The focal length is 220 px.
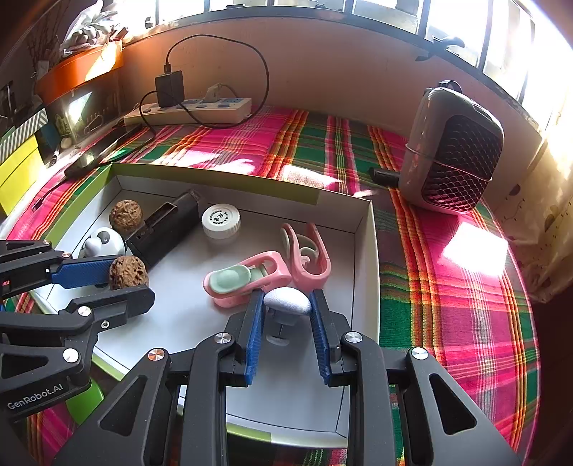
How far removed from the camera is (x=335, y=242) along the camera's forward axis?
6.40 inches

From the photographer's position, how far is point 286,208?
0.16 meters

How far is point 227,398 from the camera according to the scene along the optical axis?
0.300ft

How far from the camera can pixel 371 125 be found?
363mm

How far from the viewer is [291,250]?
13.6 centimetres

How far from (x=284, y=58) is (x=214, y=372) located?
1.479 feet

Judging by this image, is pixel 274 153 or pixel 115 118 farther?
pixel 115 118

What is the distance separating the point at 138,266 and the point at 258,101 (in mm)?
398

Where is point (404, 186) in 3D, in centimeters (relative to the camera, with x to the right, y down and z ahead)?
(12.3, -5.5, 19.9)

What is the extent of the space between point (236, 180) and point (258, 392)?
0.14 metres

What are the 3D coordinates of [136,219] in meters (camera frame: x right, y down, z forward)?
(-0.118, -0.017, 0.146)

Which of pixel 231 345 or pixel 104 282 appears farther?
pixel 104 282

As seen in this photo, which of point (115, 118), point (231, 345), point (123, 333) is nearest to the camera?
point (231, 345)

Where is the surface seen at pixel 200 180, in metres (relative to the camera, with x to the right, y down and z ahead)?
(-0.067, -0.047, 0.160)

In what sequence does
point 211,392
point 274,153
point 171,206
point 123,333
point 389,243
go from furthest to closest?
1. point 274,153
2. point 389,243
3. point 171,206
4. point 123,333
5. point 211,392

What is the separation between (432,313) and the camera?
131mm

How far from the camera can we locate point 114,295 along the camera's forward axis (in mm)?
88

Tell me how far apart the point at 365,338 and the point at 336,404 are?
5.3cm

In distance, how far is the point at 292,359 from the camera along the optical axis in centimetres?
11.0

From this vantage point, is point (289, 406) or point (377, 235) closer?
point (289, 406)

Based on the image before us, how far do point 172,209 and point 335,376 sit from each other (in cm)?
13.9

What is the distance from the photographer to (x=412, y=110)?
31.6 cm

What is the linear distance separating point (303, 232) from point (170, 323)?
0.371ft
